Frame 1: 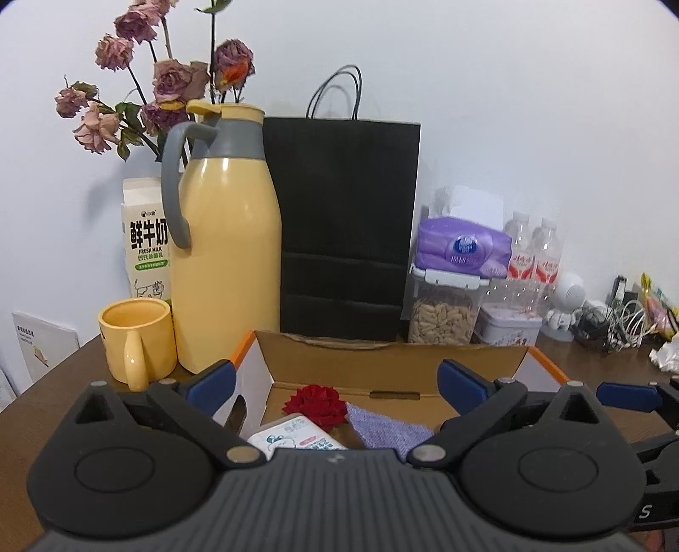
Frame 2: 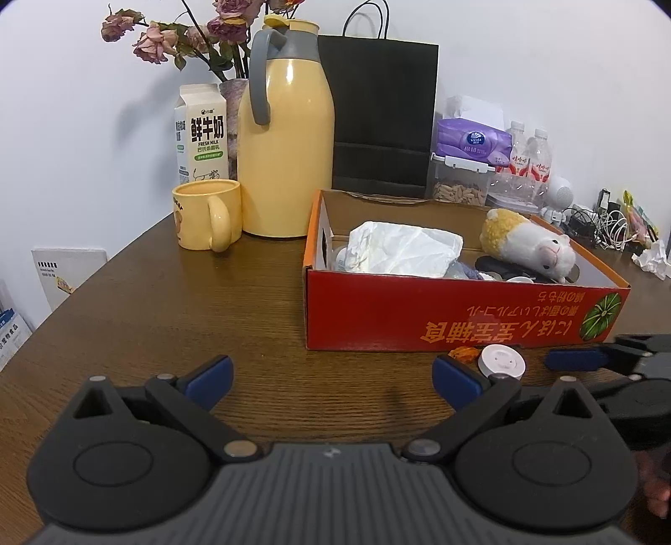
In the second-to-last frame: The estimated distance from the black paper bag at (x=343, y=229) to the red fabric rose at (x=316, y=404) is 10 inches.
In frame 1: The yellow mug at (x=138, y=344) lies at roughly 11 inches from the camera.
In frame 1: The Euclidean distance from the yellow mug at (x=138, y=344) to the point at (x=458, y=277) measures 16 inches.
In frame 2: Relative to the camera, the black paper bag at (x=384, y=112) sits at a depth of 18 inches.
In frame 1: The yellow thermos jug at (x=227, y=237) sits 12 inches from the camera.
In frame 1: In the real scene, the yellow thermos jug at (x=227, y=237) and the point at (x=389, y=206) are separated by 9 inches, point to point.
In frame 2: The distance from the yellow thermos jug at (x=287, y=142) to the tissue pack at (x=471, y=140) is 12 inches.
